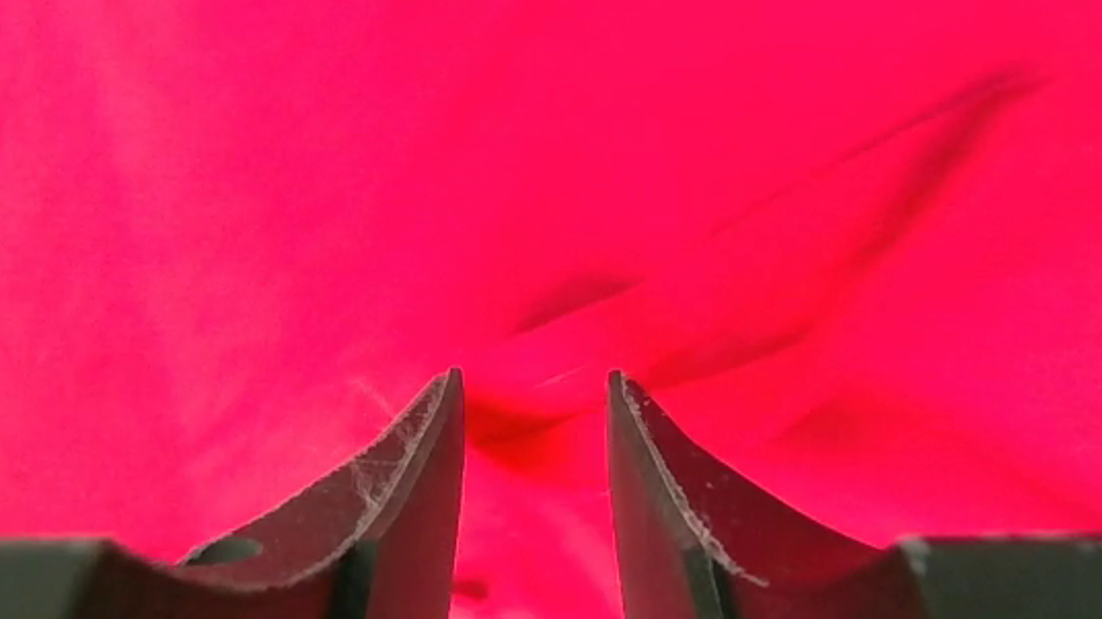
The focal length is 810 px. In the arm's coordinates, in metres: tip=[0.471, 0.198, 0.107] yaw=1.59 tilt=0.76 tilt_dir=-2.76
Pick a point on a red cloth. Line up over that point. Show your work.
Red cloth: pixel (782, 105)
Where the gripper would land: (632, 310)
Error right in the picture ≈ 0.039 m
Error up in the picture ≈ 0.056 m
Picture right, in the arm's axes = (cos(yaw), sin(yaw)) = (cos(1.59), sin(1.59)) = (-0.019, 1.000)
Picture up, in the arm's axes = (-sin(yaw), cos(yaw)) = (-1.000, -0.019)
Move = error right × picture right + error up × picture up = 0.039 × (-0.019, 1.000) + 0.056 × (-1.000, -0.019) = (-0.057, 0.038) m
Goal = tip + move = (0.471, 0.198) + (-0.057, 0.038) = (0.414, 0.236) m
Distance to move = √((-0.057)² + 0.038²) = 0.069 m
Lined up before the move (within 0.02 m)? 0.069 ≥ 0.02, so no
